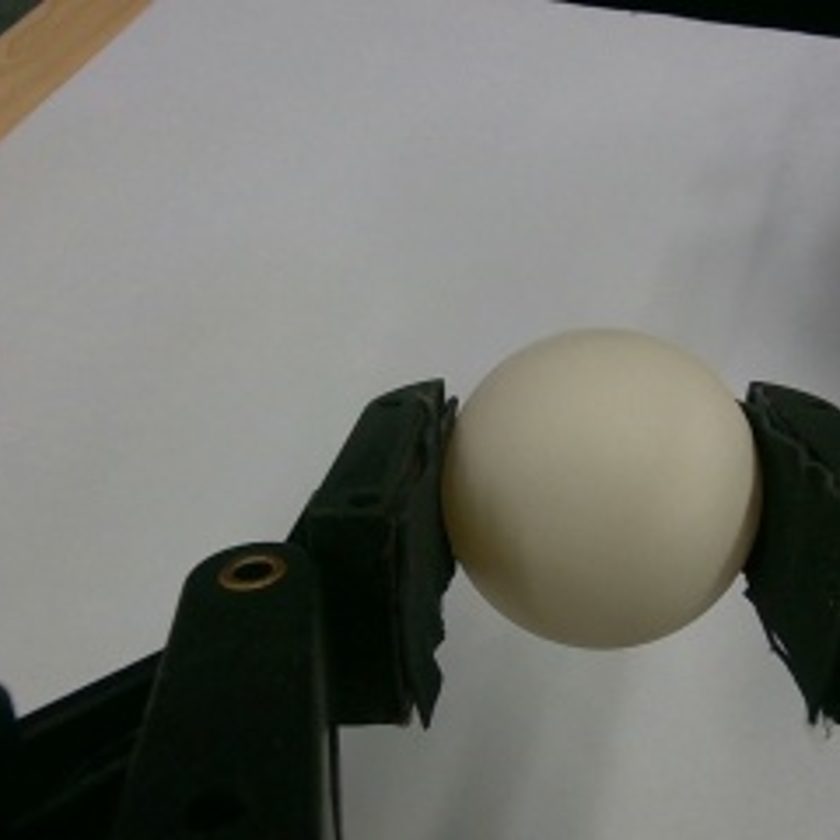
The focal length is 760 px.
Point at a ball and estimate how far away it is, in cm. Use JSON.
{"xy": [600, 460], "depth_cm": 7.2}
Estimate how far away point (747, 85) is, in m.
0.34
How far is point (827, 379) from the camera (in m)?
0.25
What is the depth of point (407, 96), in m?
0.35
